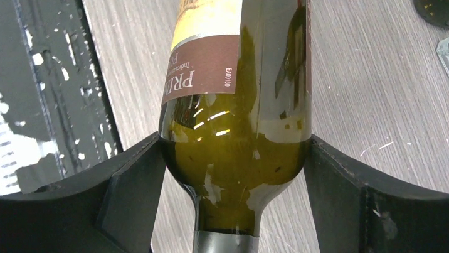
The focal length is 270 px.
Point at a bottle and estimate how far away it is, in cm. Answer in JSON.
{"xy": [236, 116], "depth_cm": 10.5}
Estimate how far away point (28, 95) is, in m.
0.28
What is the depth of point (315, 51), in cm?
29.0
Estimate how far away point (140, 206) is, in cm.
10.6
